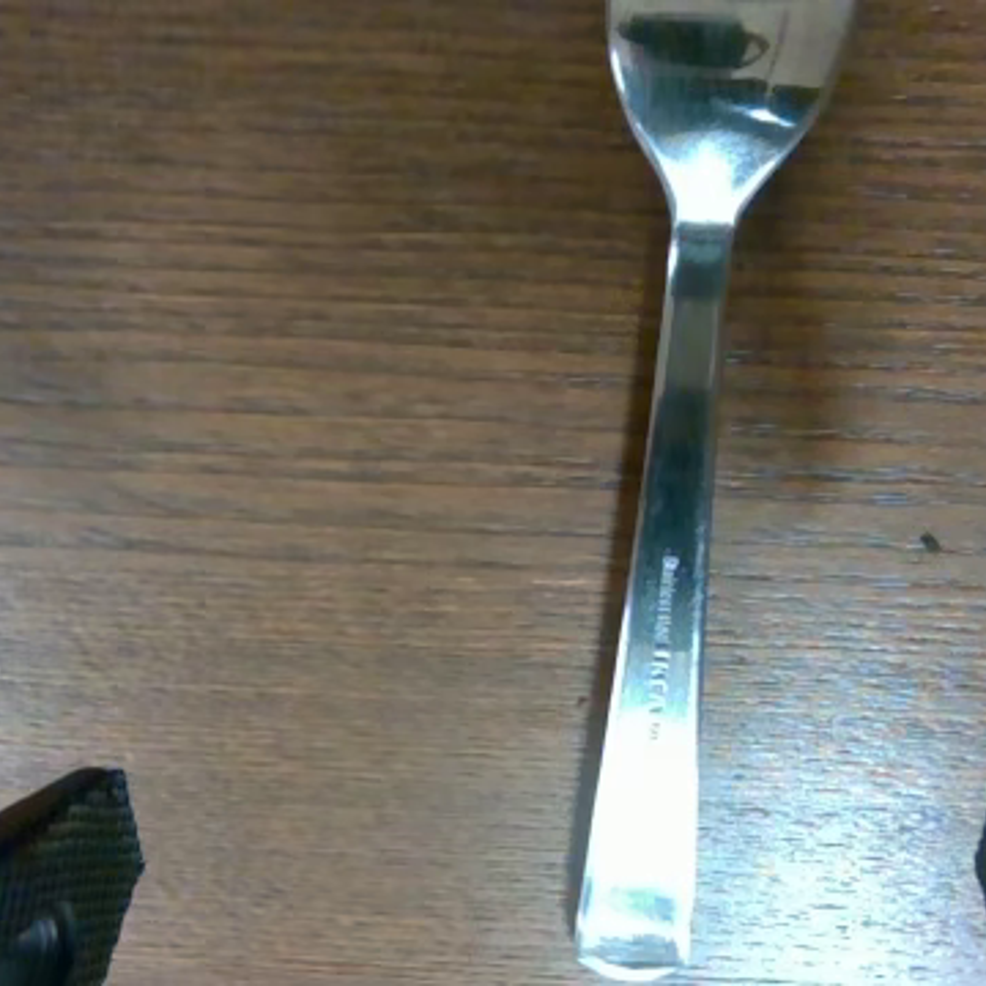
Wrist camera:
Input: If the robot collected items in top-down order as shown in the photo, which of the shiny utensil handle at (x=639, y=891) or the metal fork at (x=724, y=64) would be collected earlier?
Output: the metal fork
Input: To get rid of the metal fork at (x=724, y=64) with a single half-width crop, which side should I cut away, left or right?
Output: right
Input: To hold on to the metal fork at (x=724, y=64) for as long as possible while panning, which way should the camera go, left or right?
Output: right
